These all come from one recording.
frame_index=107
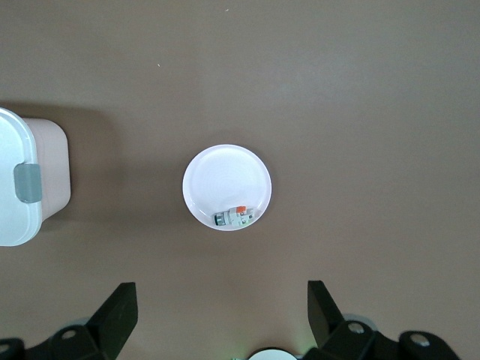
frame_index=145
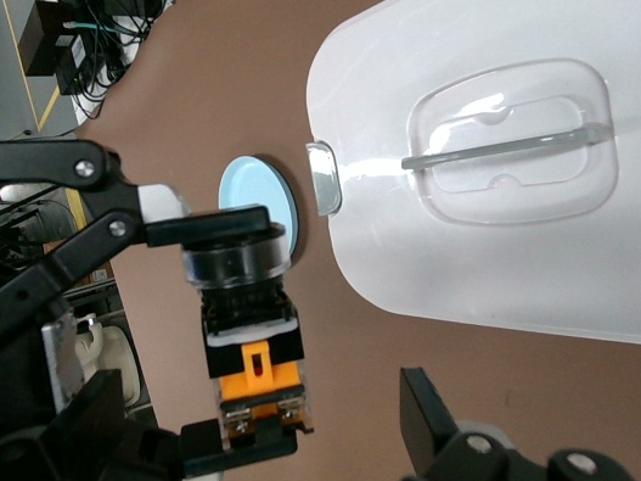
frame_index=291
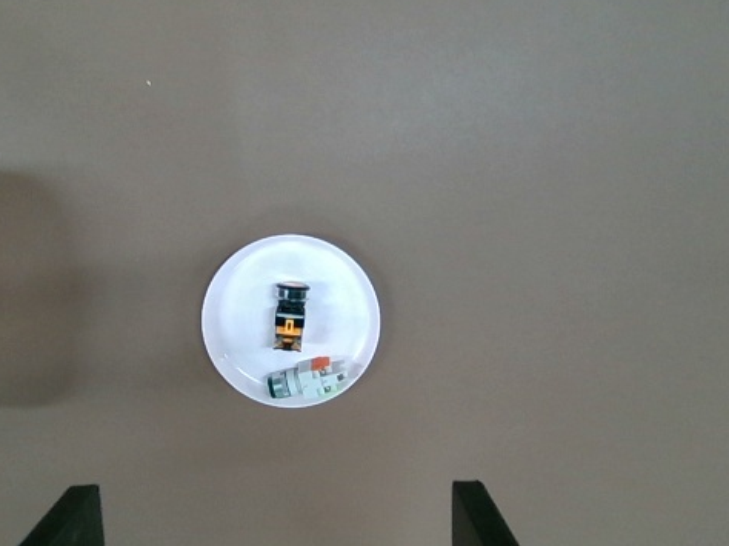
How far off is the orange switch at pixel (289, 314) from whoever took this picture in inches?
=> 23.4 inches
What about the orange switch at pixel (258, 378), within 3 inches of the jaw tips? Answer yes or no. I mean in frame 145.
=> yes
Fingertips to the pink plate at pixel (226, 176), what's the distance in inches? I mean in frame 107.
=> 17.6 inches
